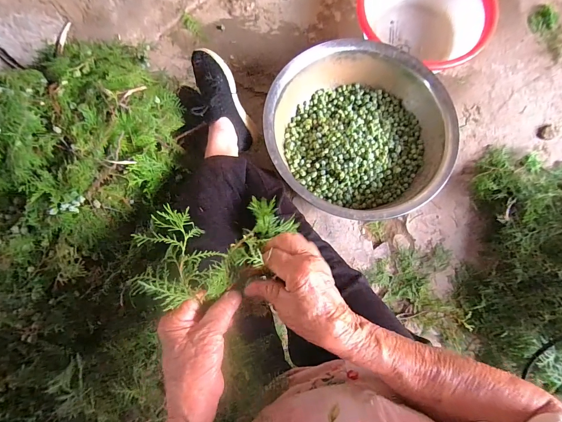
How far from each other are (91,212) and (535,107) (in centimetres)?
120.2

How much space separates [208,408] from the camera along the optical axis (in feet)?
0.85

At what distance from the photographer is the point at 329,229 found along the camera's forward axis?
0.79 meters

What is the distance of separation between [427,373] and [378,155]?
1.912 feet

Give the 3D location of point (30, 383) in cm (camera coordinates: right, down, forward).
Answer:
(-46.0, 31.8, 53.2)

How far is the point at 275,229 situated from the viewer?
338 millimetres

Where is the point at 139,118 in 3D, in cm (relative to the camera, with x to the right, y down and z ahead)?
(-29.4, -19.1, 62.7)

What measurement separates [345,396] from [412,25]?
102.3cm

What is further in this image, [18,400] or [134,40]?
[134,40]

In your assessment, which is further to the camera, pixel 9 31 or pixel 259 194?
pixel 9 31

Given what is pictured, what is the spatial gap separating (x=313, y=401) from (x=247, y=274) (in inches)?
5.69

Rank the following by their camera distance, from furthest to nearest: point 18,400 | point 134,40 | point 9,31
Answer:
point 134,40 → point 9,31 → point 18,400

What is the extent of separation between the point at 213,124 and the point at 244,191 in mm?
192

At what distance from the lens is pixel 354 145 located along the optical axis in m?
0.76

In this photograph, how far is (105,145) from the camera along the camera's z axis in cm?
59.4

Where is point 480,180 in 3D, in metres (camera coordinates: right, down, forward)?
(0.528, -0.077, 0.784)

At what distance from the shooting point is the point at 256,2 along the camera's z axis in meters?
0.93

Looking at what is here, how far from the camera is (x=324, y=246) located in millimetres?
494

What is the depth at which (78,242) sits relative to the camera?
0.60 metres

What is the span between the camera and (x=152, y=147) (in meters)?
0.65

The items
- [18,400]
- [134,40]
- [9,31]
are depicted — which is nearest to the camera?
[18,400]

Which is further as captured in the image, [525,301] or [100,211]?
[525,301]

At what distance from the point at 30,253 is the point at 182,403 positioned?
54.5 centimetres
